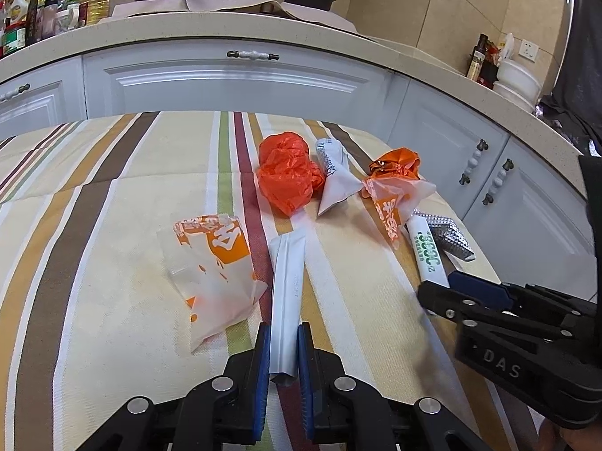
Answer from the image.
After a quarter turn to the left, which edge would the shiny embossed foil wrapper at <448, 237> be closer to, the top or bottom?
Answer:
top
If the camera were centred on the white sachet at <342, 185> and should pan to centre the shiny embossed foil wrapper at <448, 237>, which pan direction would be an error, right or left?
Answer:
left
